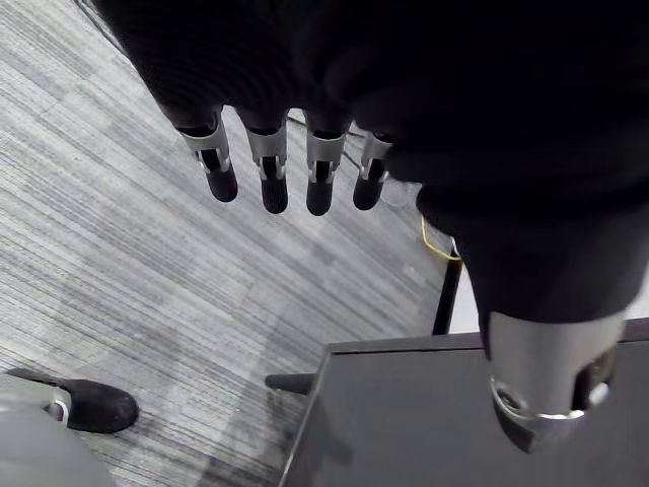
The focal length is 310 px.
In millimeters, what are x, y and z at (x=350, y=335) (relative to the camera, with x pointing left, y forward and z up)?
(-45, 797, -218)

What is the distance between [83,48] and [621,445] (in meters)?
0.97

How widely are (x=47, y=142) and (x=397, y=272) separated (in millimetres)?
871

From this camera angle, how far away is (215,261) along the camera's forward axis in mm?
659

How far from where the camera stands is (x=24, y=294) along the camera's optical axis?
0.48m

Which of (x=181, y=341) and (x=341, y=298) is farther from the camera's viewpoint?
(x=341, y=298)

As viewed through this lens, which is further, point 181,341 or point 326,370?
point 181,341

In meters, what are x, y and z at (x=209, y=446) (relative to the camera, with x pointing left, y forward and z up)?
(0.228, 0.559, -0.359)

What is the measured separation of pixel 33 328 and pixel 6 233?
0.16m

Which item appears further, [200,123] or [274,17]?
[200,123]

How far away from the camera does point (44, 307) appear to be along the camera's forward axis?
0.49 metres

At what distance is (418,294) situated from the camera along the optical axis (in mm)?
982

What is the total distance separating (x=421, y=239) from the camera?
1.08m

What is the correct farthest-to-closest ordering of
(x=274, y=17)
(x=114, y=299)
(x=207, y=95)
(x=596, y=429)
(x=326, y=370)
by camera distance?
(x=114, y=299) → (x=326, y=370) → (x=596, y=429) → (x=207, y=95) → (x=274, y=17)

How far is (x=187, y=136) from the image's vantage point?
0.334 feet

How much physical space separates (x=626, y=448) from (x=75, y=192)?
770mm

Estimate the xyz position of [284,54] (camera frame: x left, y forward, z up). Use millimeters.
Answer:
(8, 52, 33)

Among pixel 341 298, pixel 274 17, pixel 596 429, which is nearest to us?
pixel 274 17

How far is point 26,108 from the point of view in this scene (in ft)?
1.78

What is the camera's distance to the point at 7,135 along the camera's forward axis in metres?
0.52

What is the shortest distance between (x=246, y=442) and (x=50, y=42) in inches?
34.68

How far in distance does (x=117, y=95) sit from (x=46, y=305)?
0.44 m

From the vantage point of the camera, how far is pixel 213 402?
582 mm
